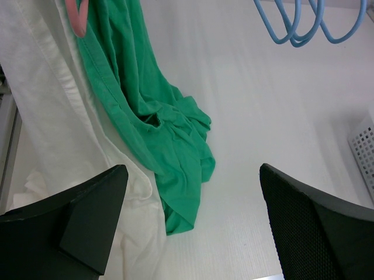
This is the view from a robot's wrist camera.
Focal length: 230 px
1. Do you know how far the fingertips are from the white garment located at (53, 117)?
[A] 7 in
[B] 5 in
B
